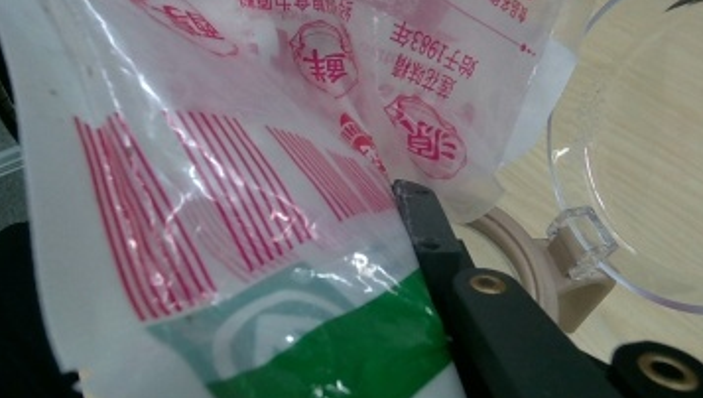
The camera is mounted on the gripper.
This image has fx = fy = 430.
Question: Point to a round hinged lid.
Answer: [664, 150]

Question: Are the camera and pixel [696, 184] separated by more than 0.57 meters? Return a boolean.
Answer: False

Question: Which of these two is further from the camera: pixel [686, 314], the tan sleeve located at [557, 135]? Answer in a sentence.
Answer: I'd need a view that shows the tan sleeve, and this one doesn't.

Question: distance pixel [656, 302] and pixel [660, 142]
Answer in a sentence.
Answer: The Euclidean distance from pixel [656, 302] to pixel [660, 142] measures 0.128 meters.

